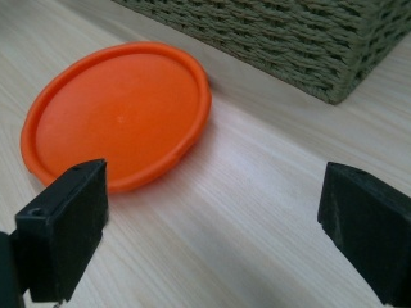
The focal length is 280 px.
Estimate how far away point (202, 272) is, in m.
0.157
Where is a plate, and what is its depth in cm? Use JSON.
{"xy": [118, 116], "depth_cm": 22.8}
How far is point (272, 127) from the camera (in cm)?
20.0
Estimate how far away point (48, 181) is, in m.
0.186
